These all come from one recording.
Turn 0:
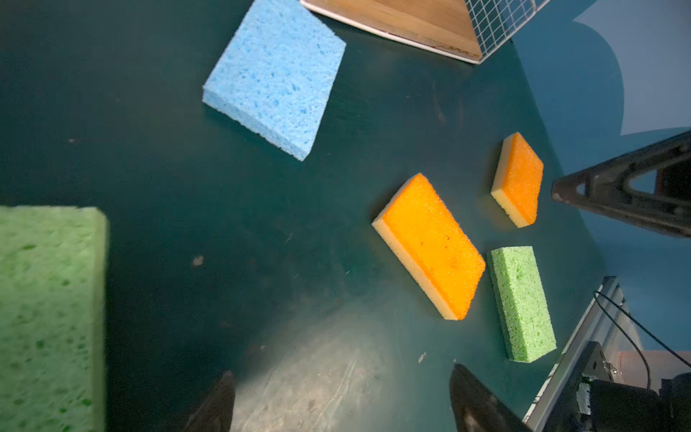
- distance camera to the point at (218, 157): 6.1 inches
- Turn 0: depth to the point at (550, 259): 14.3 inches
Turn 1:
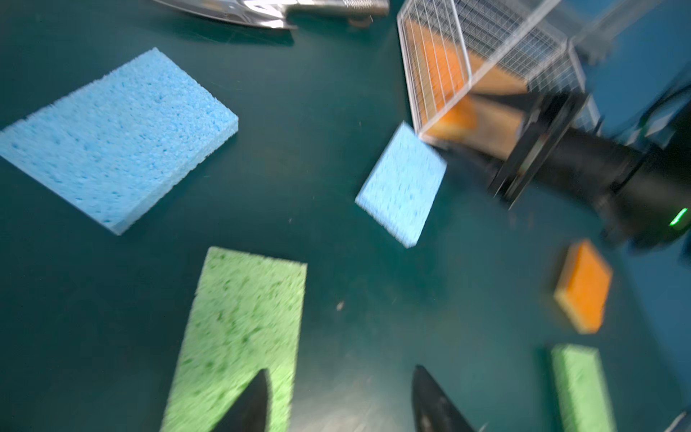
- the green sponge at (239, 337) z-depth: 6.1 inches
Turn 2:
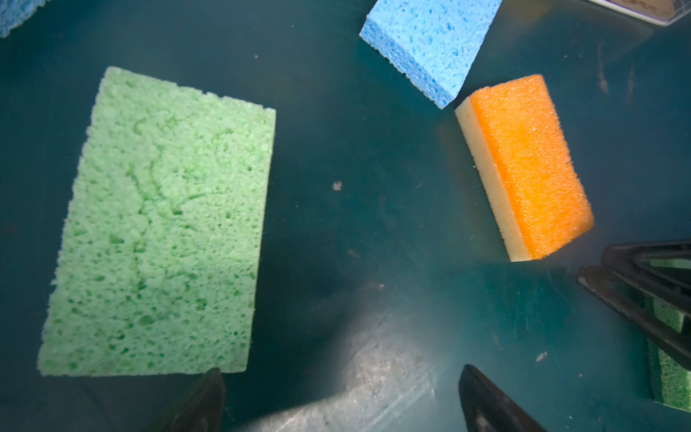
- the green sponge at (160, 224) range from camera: 3.8 inches
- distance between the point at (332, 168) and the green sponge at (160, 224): 3.4 inches
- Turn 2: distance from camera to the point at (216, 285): 3.9 inches
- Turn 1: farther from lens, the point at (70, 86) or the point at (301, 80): the point at (301, 80)
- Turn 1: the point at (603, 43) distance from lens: 19.2 inches
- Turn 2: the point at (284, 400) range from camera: 4.8 inches
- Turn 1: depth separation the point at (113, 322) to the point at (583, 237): 10.9 inches
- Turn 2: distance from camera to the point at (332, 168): 5.6 inches
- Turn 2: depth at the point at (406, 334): 5.7 inches
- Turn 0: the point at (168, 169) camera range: 5.6 inches
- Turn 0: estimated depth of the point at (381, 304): 7.8 inches
